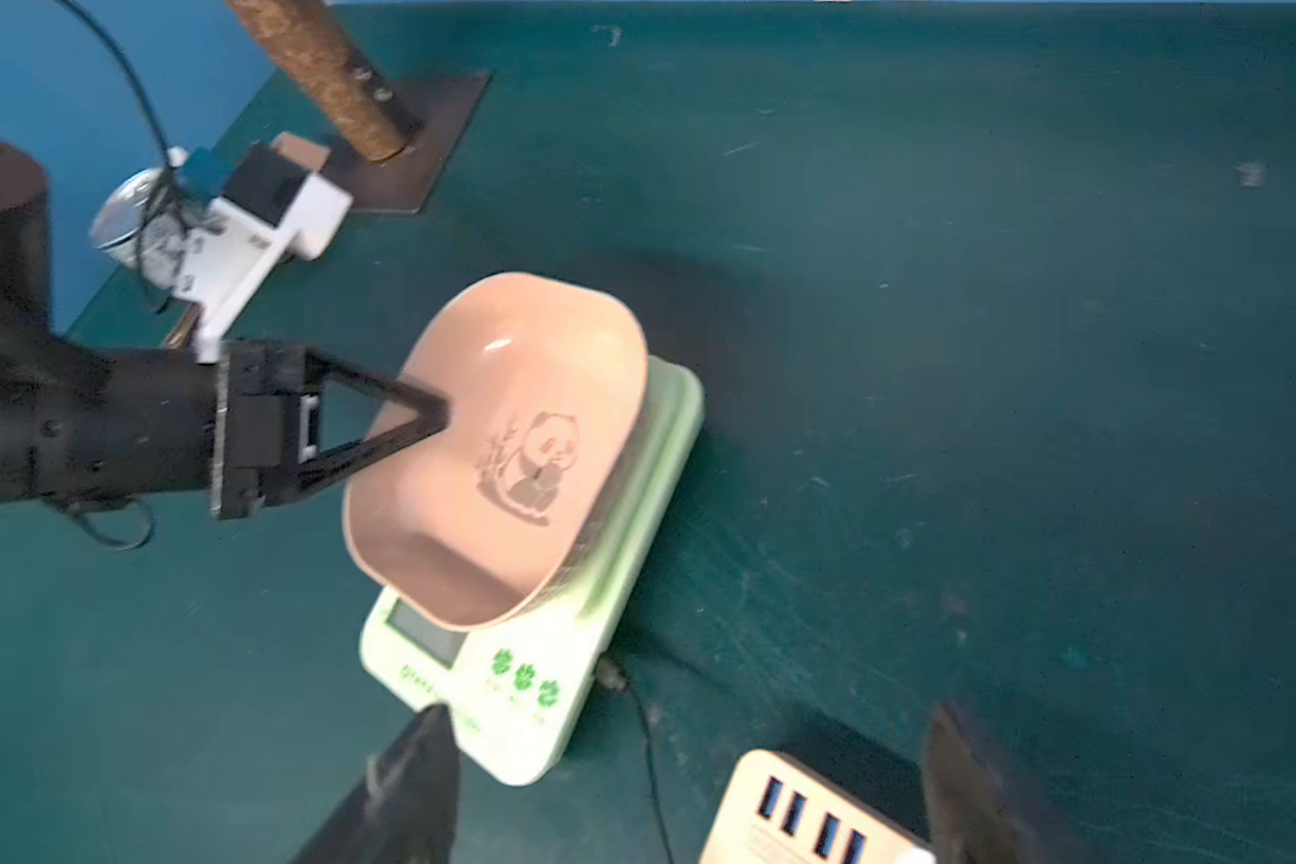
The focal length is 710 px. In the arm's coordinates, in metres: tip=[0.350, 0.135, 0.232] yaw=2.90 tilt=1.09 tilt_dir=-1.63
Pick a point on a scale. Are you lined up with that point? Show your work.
Scale: at (509, 676)
Going straight down, the gripper lands at: (863, 827)
Offset right in the image ≈ -0.146 m
Offset up in the image ≈ 0.054 m
Image right, in the arm's axes = (cos(yaw), sin(yaw)) = (cos(2.90), sin(2.90)) = (-0.971, 0.239)
Image up, in the arm's axes = (-sin(yaw), cos(yaw)) = (-0.239, -0.971)
Move = offset right × image right + offset up × image up = -0.146 × (-0.971, 0.239) + 0.054 × (-0.239, -0.971) = (0.129, -0.087) m
New position = tip + move = (0.350, 0.135) + (0.129, -0.087) = (0.479, 0.048) m
Length of the move = √(0.129² + (-0.087)²) = 0.156 m
Lined up (within 0.02 m)? 0.156 ≥ 0.02, so no
